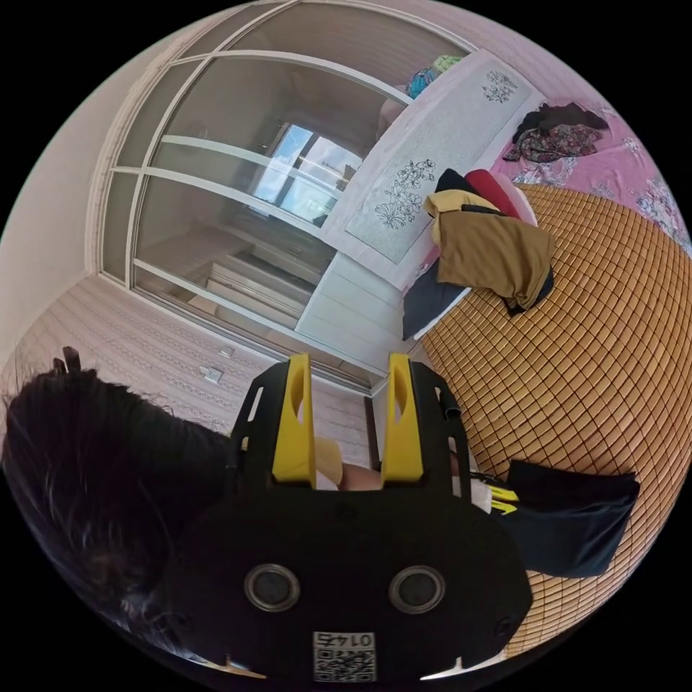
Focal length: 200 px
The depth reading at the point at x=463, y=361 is 0.512m.
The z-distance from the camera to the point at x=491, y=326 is 0.460m.
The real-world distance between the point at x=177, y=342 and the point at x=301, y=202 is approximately 1.625m.
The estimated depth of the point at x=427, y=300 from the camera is 0.692m.
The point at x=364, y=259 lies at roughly 0.880m from the camera.
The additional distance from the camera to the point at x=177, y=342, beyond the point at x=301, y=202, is 0.694m.
